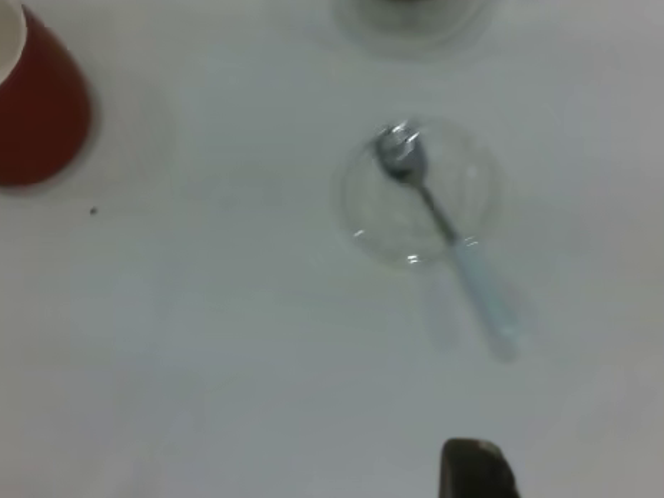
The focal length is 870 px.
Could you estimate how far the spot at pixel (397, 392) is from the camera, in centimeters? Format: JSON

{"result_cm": 43.8}

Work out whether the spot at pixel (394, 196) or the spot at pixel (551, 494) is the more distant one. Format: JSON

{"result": "spot at pixel (394, 196)"}

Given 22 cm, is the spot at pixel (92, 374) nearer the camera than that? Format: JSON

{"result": false}

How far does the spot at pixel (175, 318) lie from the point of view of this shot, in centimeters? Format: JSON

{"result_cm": 46.3}

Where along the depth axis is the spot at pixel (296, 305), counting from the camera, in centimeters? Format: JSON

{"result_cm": 46.0}

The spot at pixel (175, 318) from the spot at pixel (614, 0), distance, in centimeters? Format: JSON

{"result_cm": 30.6}

